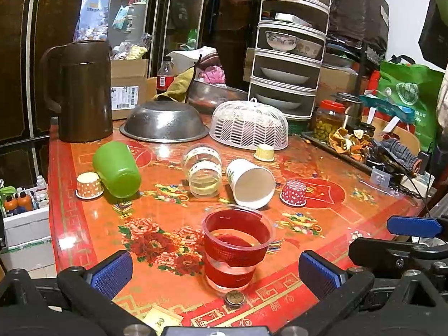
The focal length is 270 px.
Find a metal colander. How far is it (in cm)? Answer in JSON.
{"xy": [165, 122], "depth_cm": 67.0}
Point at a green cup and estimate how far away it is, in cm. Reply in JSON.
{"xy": [117, 169], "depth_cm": 38.9}
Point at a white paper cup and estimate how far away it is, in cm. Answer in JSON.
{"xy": [251, 183], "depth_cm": 41.7}
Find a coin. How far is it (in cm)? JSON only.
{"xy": [234, 298], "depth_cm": 27.0}
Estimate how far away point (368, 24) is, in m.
0.925
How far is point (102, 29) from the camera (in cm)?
95.3
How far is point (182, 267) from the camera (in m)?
0.313
